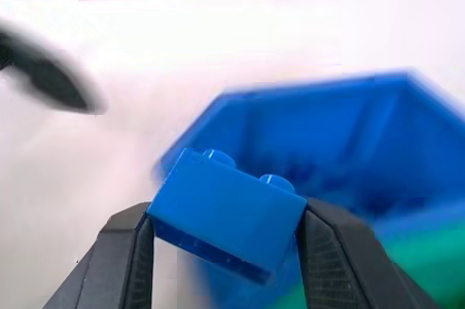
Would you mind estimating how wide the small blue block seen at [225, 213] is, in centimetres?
Approximately 2.3 centimetres.
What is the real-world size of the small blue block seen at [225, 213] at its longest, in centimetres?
It's about 3.2 centimetres long.
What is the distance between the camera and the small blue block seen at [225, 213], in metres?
About 0.094 metres from the camera.
